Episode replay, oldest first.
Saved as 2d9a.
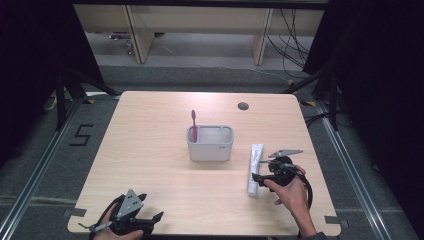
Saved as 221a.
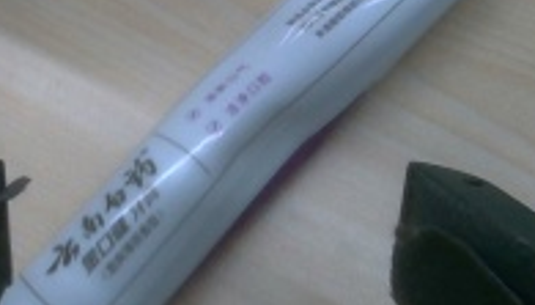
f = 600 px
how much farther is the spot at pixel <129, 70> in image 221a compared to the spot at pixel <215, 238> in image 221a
3 centimeters
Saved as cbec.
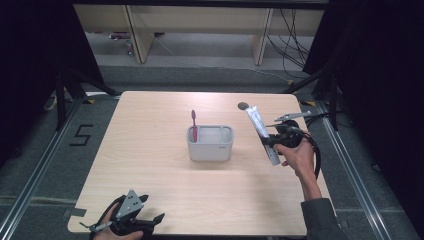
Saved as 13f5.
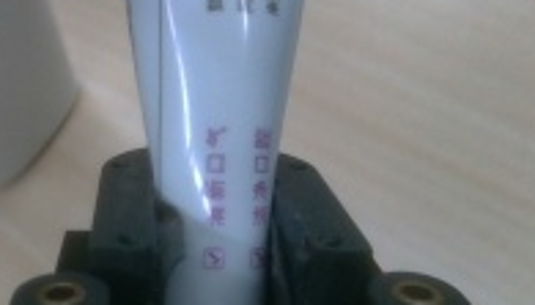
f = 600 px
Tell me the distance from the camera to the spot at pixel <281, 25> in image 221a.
15 centimeters
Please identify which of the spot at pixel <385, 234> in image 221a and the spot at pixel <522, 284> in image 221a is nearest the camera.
The spot at pixel <522, 284> in image 221a
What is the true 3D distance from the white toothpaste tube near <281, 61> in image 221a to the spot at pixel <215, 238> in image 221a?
4 centimeters
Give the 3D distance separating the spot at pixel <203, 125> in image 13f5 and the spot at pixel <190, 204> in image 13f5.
1 centimeter
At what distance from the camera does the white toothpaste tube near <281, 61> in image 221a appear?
14 centimeters
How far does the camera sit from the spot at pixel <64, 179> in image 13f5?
24 centimeters
